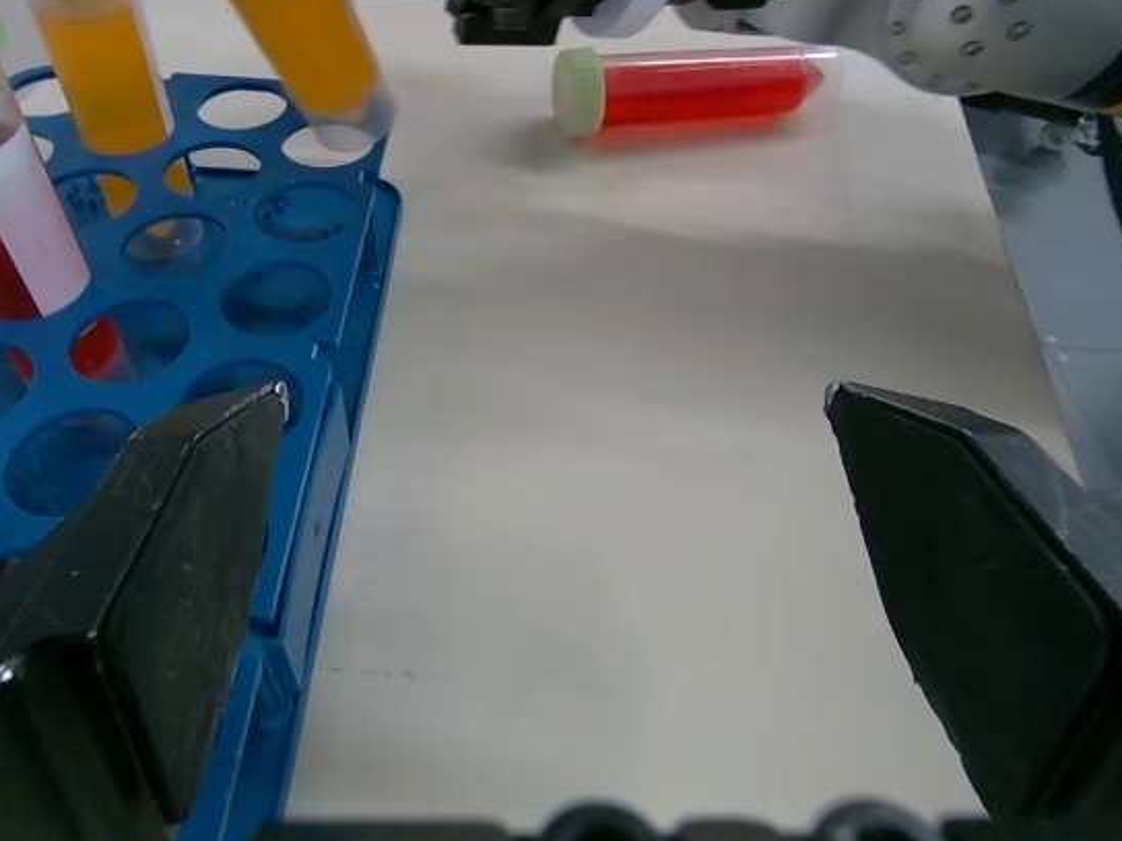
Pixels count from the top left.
[request] The yellow-orange tube at (91, 29) is staying where it is; to get the red tube at (700, 89) there, must it go farther from the camera or closer to it?
A. farther
B. closer
[reply] B
[request] If the red tube at (700, 89) were picked up and set down at the yellow-orange tube at (91, 29), which way would it have moved across the image: left or right?
A. left
B. right
[reply] A
[request] Is the red tube at (700, 89) too wide for the jaws at an opening of 10 millimetres?
A. Yes
B. No
[reply] A
